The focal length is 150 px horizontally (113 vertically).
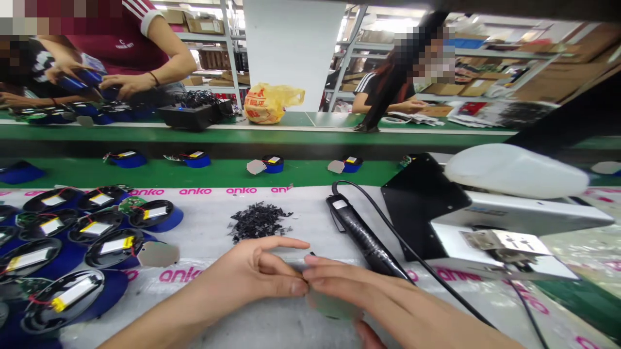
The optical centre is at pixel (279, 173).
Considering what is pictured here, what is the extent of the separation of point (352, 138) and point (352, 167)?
36.2 centimetres

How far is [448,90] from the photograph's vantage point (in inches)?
65.58

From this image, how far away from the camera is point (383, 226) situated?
0.272 m

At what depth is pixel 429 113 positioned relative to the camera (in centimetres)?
172.5

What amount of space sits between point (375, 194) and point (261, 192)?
0.245 m

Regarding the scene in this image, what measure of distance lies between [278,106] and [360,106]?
0.598m

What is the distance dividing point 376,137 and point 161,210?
32.49 inches

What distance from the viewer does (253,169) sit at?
351 millimetres

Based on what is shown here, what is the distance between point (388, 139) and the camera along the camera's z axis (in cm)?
69.8

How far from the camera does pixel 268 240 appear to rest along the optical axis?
0.601ft

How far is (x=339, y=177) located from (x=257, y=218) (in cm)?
26.1

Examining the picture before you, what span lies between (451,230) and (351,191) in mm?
148

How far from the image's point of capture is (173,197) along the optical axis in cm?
30.6

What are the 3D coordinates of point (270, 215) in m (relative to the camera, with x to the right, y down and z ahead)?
(-0.017, 0.100, 0.273)

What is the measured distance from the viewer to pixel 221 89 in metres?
1.572

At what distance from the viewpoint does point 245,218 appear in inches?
10.53

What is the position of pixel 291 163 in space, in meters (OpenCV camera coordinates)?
(0.032, -0.040, 0.442)

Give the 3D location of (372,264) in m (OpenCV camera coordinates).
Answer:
(0.129, 0.168, 0.212)
